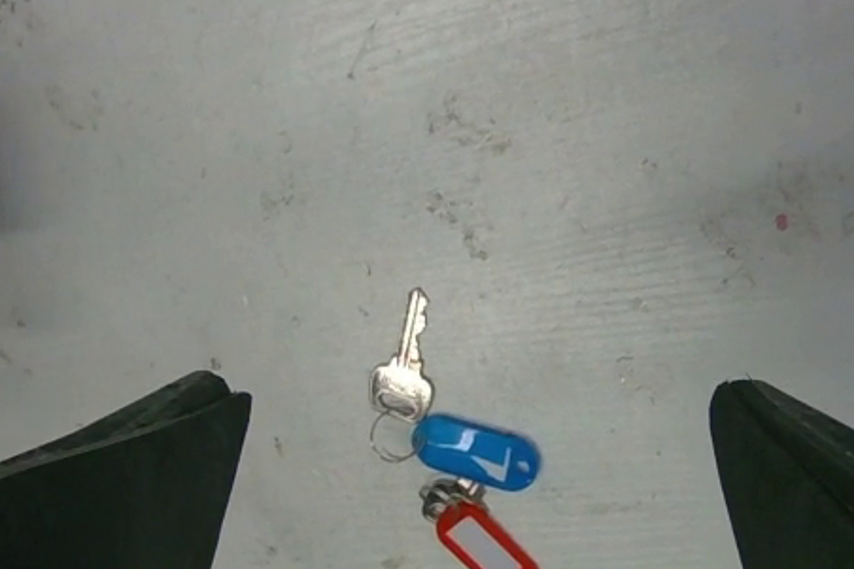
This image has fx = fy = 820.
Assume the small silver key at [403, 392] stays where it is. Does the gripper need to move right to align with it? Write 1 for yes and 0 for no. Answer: 0
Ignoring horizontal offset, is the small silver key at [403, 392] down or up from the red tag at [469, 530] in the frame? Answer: Up.
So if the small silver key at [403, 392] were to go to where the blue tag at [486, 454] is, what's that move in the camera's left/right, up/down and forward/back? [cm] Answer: Right: 3.1 cm, down: 2.2 cm, back: 0.7 cm.
